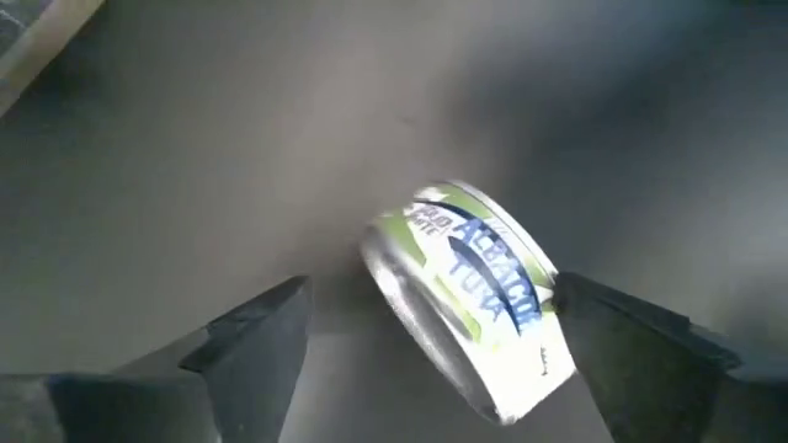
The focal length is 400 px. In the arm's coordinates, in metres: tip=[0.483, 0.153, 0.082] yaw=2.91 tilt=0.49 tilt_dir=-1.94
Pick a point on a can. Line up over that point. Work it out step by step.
Can: at (474, 295)
Going straight down, the gripper lands at: (437, 289)
Offset right in the image: about 0.009 m
Offset up in the image: about -0.002 m
Image right, in the arm's axes = (cos(yaw), sin(yaw)) = (cos(2.91), sin(2.91)) = (-0.973, 0.230)
Image up, in the arm's axes = (-sin(yaw), cos(yaw)) = (-0.230, -0.973)
Move = offset right * image right + offset up * image up = 0.009 * (-0.973, 0.230) + (-0.002) * (-0.230, -0.973) = (-0.008, 0.004) m
Target = tip + move = (0.483, 0.153) + (-0.008, 0.004) = (0.475, 0.157) m
Distance to move = sqrt((-0.008)^2 + 0.004^2) = 0.009 m
Lined up to begin with (within 0.02 m)? 0.009 < 0.02, so yes
